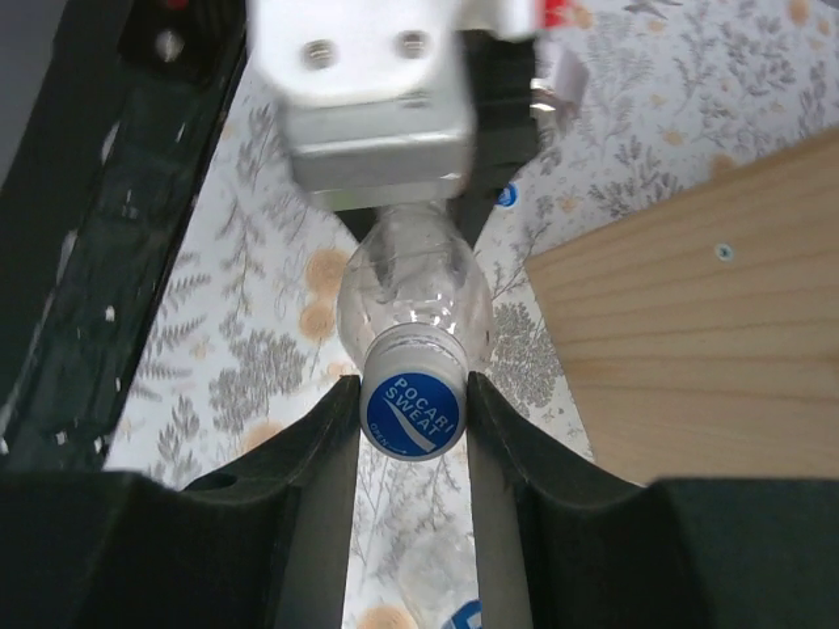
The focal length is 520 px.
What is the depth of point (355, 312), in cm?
18.7
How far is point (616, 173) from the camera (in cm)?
48.9
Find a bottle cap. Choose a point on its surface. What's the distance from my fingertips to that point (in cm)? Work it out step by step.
Where the fingertips would meet: at (415, 386), depth: about 14.9 cm
Bottle cap: at (414, 366), depth: about 13.4 cm
Forward = object depth - fingertip depth = 13.4 - 14.9 = -1.5 cm
Right of the fingertips: about 0.0 cm
Down from the fingertips: about -0.7 cm
Total distance = sqrt(forward^2 + right^2 + down^2) = sqrt((-1.5)^2 + 0.0^2 + (-0.7)^2) = 1.7 cm
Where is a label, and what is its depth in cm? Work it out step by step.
Position in the image: (412, 418)
Opposite edges: (366, 415), (459, 415)
Size in the image = 459 - 366 = 93 px
Physical size: about 2.5 cm
Depth = focal length * physical size / size in the image = 520 * 2.5 / 93 = 14.0 cm
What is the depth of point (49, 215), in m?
0.371
